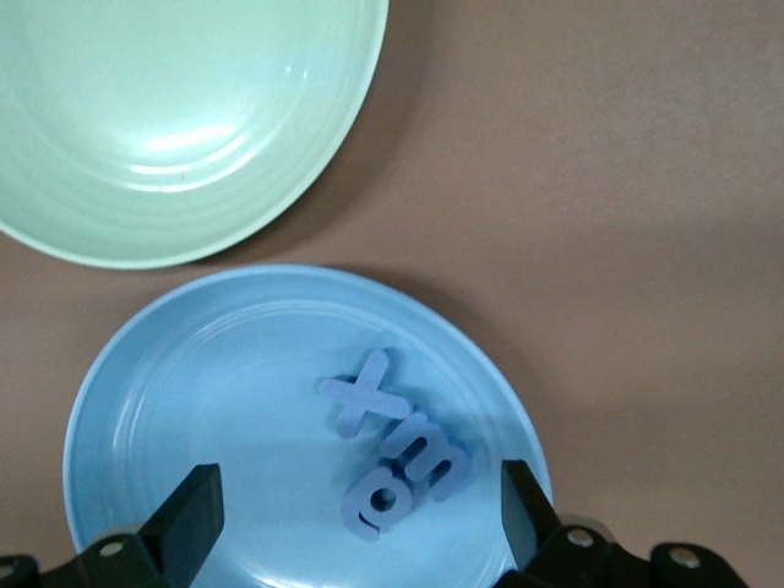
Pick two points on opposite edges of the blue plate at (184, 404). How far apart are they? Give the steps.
True span ≈ 18.3 cm
Edge pixels: (69, 426), (532, 426)
Apparent span = 532 − 69 = 463 px
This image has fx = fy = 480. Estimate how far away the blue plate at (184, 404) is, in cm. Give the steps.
Depth = focal length × true span ÷ apparent span = 480 × 18.3 ÷ 463 = 19.0 cm
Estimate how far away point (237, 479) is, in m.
0.209
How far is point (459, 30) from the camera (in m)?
0.178
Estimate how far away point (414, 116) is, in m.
0.184
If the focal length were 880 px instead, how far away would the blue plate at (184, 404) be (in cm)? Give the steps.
Depth = focal length × true span ÷ apparent span = 880 × 18.3 ÷ 463 = 34.8 cm
